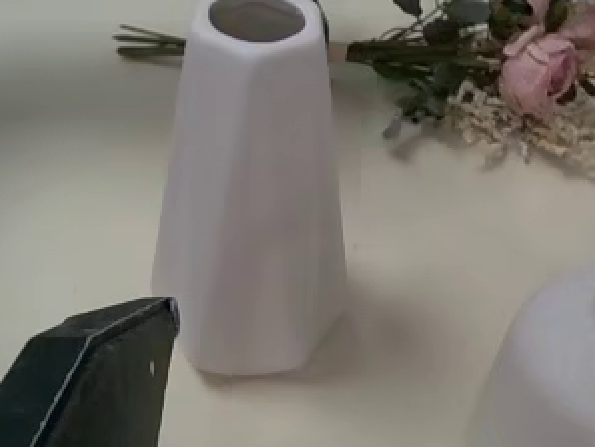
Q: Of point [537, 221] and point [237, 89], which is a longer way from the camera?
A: point [537, 221]
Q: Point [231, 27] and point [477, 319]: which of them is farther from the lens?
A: point [477, 319]
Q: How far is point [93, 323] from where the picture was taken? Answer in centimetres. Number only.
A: 8.5
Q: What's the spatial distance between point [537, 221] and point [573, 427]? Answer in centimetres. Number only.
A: 17.6
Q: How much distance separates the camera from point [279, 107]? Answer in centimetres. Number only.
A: 23.9
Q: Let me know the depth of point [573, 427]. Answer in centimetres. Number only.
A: 23.6
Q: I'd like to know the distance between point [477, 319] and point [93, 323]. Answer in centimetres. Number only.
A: 28.1
